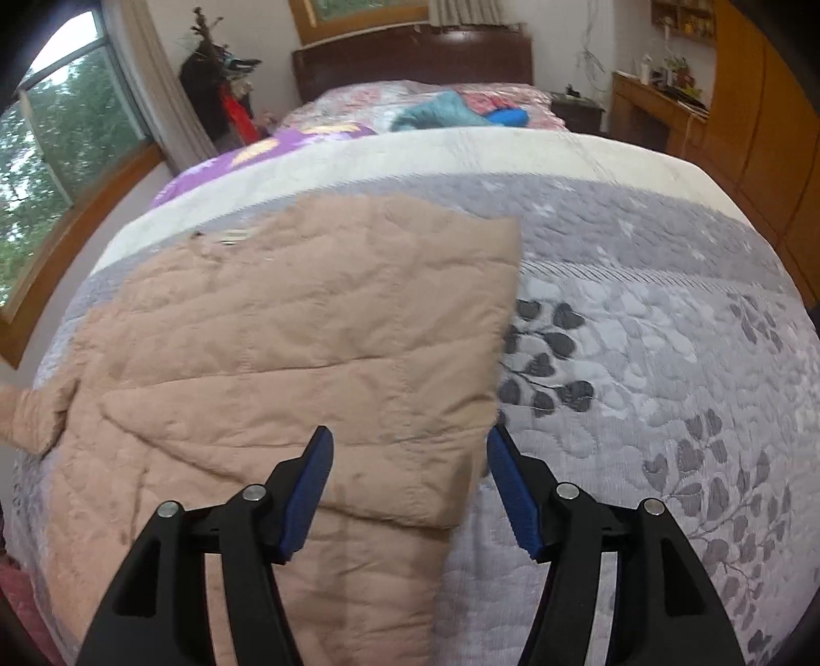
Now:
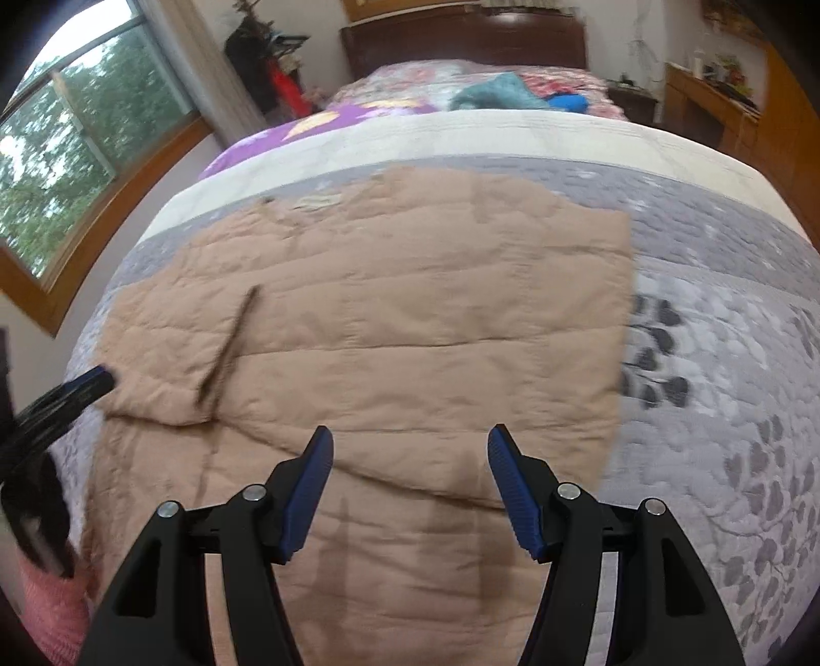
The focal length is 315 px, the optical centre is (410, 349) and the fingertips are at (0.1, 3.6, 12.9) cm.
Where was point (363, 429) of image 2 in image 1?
[251, 445]
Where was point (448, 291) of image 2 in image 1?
[325, 315]
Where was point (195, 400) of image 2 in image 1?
[129, 424]
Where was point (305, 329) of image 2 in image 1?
[210, 357]
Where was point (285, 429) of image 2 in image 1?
[194, 446]
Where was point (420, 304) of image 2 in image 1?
[301, 329]
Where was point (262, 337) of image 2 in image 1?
[178, 365]
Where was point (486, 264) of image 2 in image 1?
[362, 286]
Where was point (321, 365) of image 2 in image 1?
[221, 389]
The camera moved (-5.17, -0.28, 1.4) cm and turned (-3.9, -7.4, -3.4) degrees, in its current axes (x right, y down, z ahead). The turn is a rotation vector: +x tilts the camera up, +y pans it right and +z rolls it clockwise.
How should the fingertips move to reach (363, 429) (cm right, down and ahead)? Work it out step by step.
Match in image 1: (251, 445)
Lens distortion: too large to triangulate
Estimated depth ≈ 17.1 cm
Right of the camera ≈ -2.6 cm
Down from the camera ≈ 4.5 cm
From the fingertips = (right, down, depth) - fingertips = (-2.6, 4.5, 17.1) - (0.1, 3.6, 12.9) = (-2.7, 0.9, 4.2) cm
Would closing now pinch that exact spot? no
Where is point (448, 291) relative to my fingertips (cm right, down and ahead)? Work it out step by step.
Match in image 1: (325, 315)
Lens distortion: small
Corrected for the turn = (325, 315) rotated by (3.9, 7.4, 3.4) degrees = (370, 291)
Parallax in x = 370 - 448 = -78 px
Pixels from centre = 370 - 410 = -40 px
Depth = (focal length * move right - pixels from centre * move ahead) / parallax = (315 * (-5.17) - (-40) * 1.4) / (-78) = (-1628.55 - (-56)) / (-78) = -1572.55 / (-78) = 20.2 cm
Right of the camera = (x - centre x) * depth / focal length = (448 - 410) * 20.2 / 315 = 2.4 cm
Down from the camera = (y - centre y) * depth / focal length = (291 - 349) * 20.2 / 315 = -3.7 cm
From the fingertips = (right, down, depth) - fingertips = (2.4, -3.7, 20.2) - (0.1, 3.6, 12.9) = (2.3, -7.3, 7.3) cm
Would closing now pinch that exact spot? no
